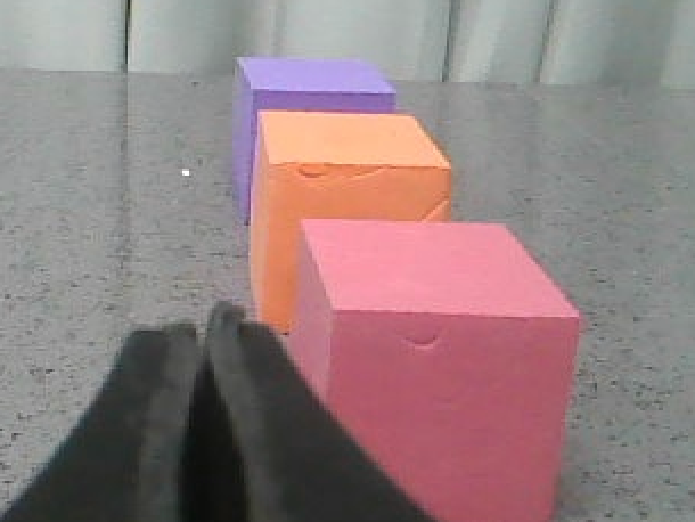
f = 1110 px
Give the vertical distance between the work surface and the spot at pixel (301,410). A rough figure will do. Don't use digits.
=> Twelve centimetres
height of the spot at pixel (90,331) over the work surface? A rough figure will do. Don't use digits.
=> Zero centimetres
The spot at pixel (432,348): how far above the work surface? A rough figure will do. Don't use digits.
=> Five centimetres
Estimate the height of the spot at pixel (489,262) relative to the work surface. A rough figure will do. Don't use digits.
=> Six centimetres
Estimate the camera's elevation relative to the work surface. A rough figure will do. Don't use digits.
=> Seventeen centimetres
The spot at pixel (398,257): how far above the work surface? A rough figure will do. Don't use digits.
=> Six centimetres
